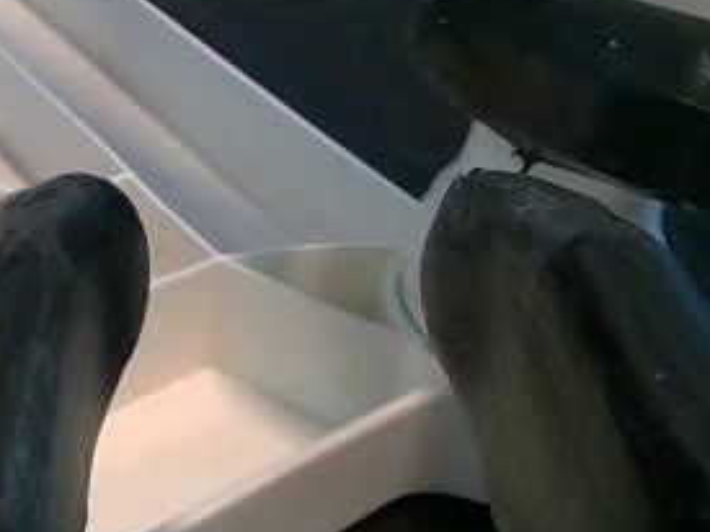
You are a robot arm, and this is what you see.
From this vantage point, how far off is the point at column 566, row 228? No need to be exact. 8 centimeters
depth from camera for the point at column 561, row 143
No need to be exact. 19 centimeters
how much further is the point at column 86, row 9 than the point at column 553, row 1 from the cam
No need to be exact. 13 centimeters
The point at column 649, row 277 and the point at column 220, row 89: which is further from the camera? the point at column 220, row 89
